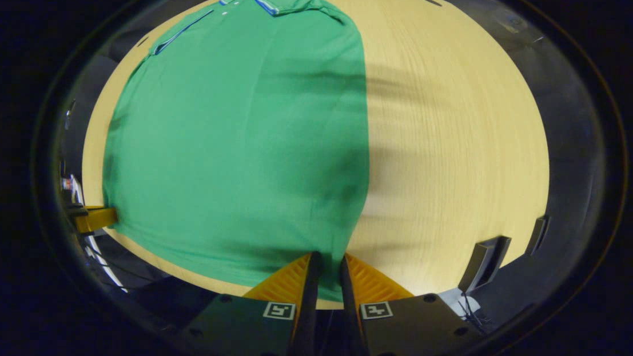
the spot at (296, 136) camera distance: 5.1 inches
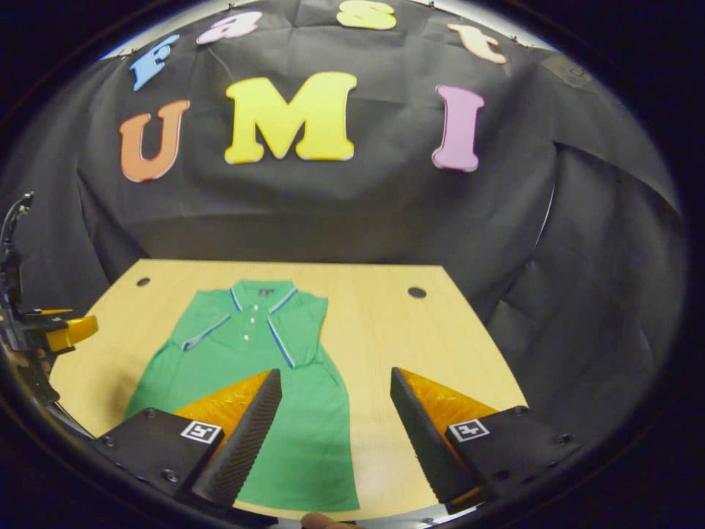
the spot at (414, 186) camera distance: 23.8 inches
